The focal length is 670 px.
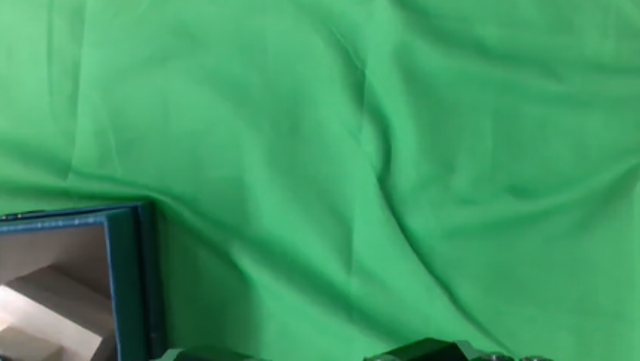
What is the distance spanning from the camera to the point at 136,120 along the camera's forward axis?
0.42m

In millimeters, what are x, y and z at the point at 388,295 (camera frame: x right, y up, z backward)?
(43, -72, -424)

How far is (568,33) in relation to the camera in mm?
421

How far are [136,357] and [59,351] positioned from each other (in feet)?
0.13

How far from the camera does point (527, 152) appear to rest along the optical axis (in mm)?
423

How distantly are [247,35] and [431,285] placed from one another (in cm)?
19.4

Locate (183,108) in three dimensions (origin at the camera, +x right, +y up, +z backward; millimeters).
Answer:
(-86, 45, -423)

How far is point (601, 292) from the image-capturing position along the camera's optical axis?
0.42 m

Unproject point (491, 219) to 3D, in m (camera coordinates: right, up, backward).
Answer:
(0.108, -0.024, -0.423)

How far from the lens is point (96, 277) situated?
421 mm

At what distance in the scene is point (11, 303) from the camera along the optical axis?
0.36 m

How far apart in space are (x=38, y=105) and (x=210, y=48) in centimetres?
11.2

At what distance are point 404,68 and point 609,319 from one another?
0.664 feet

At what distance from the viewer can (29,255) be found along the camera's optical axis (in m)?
0.42

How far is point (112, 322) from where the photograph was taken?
386mm

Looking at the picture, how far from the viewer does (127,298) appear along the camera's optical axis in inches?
14.38

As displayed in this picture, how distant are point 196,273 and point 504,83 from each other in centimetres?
22.7
